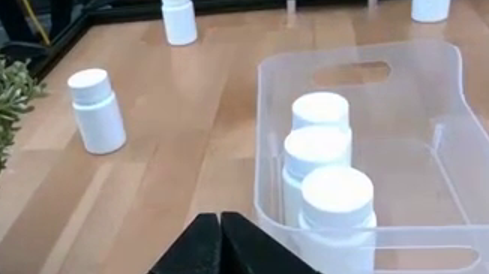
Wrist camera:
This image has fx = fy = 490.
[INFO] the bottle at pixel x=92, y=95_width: 4.0 centimeters
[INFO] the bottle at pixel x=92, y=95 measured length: 7.7 centimeters
